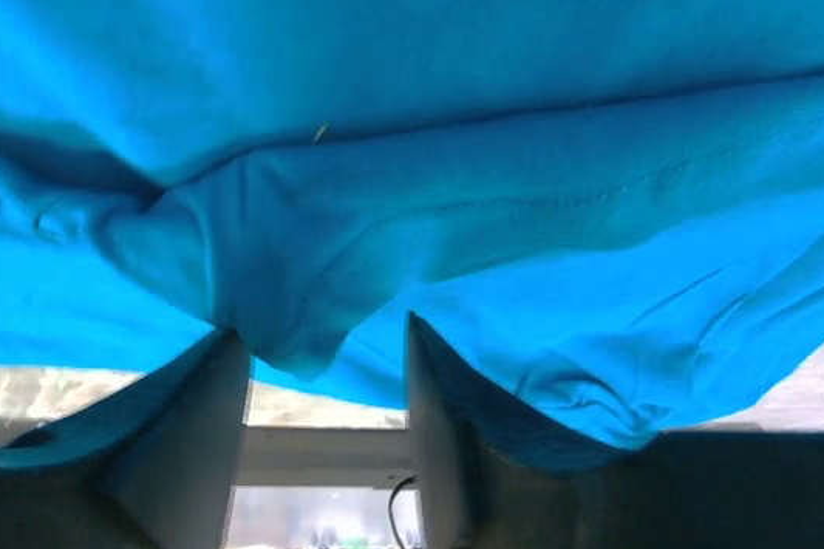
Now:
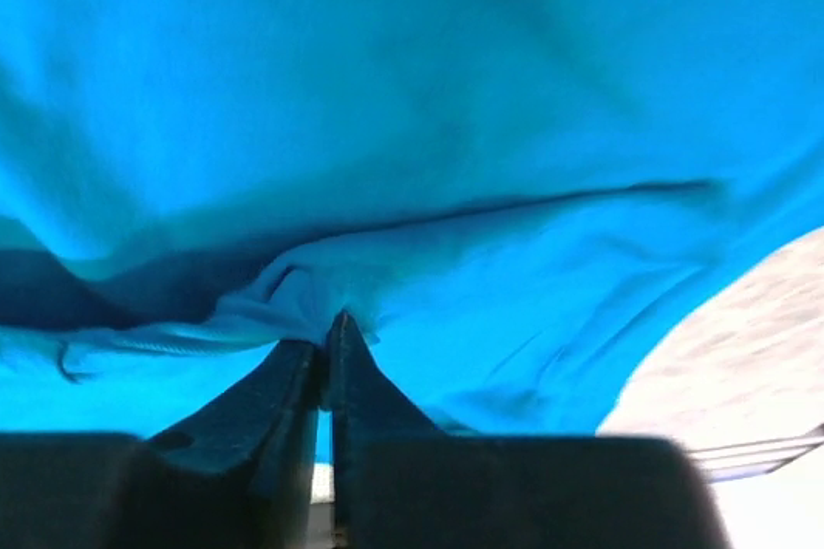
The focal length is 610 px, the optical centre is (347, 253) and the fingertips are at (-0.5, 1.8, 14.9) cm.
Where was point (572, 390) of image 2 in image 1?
[743, 348]
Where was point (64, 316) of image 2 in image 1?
[80, 169]
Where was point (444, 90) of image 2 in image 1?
out of view
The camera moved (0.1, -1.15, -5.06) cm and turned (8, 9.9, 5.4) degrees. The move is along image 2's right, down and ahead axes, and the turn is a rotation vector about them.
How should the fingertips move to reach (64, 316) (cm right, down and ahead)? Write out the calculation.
Same point in image 1: (80, 169)
Lens distortion: small
Without the rotation = (80, 169) rotated by (-8, -9.9, -5.4) degrees = (-58, 284)
Shift in x = -58 - 64 = -122 px
Pixels from centre = -58 - 347 = -405 px
Depth = (focal length · move right - pixels from centre · move ahead) / shift = (610 · 0.1 - (-405) · (-5.06)) / (-122) = (61 - 2049.3) / (-122) = -1988.3 / (-122) = 16.3 cm
Right of the camera = (x - centre x) · depth / focal length = (64 - 347) · 16.3 / 610 = -7.6 cm
Down from the camera = (y - centre y) · depth / focal length = (316 - 253) · 16.3 / 610 = 1.7 cm
Offset = (right, down, depth) - fingertips = (-7.6, 1.7, 16.3) - (-0.5, 1.8, 14.9) = (-7.1, -0.1, 1.4) cm
Would closing now pinch that exact spot? no
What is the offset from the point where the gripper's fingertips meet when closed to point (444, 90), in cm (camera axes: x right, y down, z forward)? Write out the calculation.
Same point in image 1: out of view, so can't triangulate
Depth by eye ≈ 13.4 cm
Right of the camera = (x - centre x) · depth / focal length = (444 - 347) · 13.4 / 610 = 2.1 cm
Down from the camera = (y - centre y) · depth / focal length = (90 - 253) · 13.4 / 610 = -3.6 cm
Offset = (right, down, depth) - fingertips = (2.1, -3.6, 13.4) - (-0.5, 1.8, 14.9) = (2.6, -5.4, -1.5) cm
Would closing now pinch that exact spot? no
